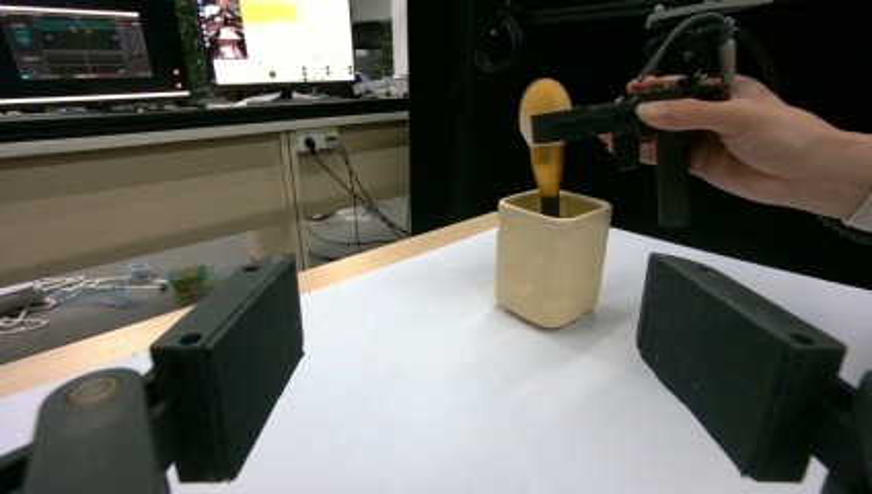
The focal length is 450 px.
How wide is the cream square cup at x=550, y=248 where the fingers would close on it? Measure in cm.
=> It's about 9.7 centimetres across.
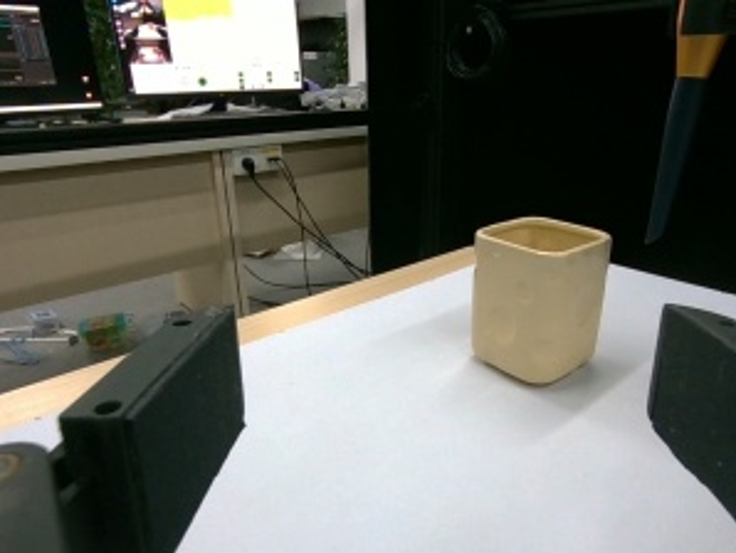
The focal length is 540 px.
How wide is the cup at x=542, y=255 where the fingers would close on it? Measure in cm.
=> It's about 10.0 centimetres across.
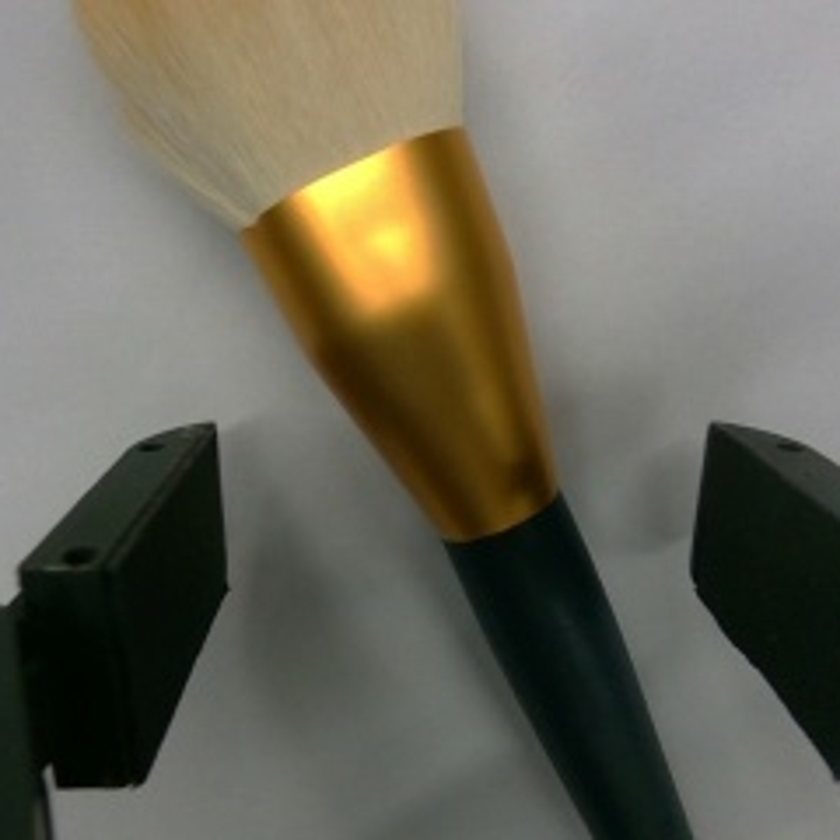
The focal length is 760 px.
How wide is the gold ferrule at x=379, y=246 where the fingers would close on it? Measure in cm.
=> It's about 2.3 centimetres across.
